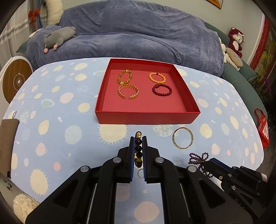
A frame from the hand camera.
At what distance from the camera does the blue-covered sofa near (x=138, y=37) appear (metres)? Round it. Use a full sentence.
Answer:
The z-distance from the camera to the blue-covered sofa near (x=138, y=37) is 0.83 m.
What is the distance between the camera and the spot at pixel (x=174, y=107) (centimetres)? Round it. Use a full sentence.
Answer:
From the lens, the spot at pixel (x=174, y=107) is about 29 cm away.
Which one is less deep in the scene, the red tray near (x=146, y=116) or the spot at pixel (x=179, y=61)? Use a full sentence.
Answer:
Looking at the red tray near (x=146, y=116) and the spot at pixel (x=179, y=61), the camera sits closer to the red tray near (x=146, y=116).
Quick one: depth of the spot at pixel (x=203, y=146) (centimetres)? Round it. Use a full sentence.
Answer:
Measured from the camera, the spot at pixel (x=203, y=146) is 23 cm away.
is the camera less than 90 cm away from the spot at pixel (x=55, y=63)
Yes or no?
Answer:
yes
